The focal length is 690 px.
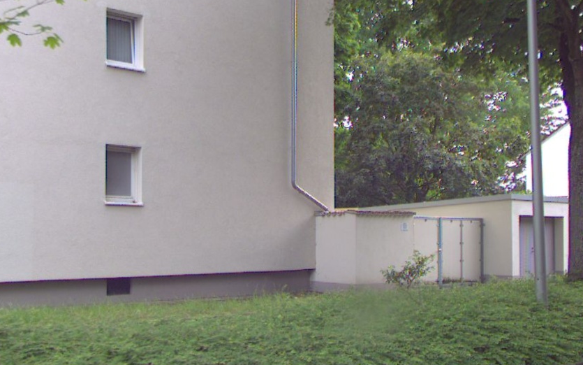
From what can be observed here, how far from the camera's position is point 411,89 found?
112 feet

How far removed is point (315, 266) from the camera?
17.7 metres

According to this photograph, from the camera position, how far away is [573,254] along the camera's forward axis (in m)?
12.5

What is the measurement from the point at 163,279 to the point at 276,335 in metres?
8.57

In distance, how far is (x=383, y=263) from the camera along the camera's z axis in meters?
17.7

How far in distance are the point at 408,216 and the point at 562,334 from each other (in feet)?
31.7

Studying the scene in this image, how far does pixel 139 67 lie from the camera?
14251 mm

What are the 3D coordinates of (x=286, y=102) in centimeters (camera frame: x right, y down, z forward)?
(-18, -189, 1734)

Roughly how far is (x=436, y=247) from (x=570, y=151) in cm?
709

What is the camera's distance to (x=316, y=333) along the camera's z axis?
22.9ft

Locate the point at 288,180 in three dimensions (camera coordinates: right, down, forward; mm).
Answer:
(-136, -39, 17303)

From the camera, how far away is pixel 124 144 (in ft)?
46.5

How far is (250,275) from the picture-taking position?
1655 centimetres

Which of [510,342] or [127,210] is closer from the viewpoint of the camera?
[510,342]

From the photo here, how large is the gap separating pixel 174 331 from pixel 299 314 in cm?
164

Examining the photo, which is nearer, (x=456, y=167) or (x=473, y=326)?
(x=473, y=326)

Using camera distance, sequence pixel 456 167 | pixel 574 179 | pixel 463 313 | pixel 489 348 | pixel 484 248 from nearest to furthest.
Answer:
pixel 489 348, pixel 463 313, pixel 574 179, pixel 484 248, pixel 456 167

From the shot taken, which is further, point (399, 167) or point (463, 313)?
point (399, 167)

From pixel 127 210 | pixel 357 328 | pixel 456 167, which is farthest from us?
pixel 456 167

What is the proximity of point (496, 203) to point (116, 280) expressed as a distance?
37.9 feet

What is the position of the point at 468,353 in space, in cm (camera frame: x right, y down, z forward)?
(183, 174, 756)

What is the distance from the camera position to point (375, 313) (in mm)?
7950

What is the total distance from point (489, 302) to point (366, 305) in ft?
4.88
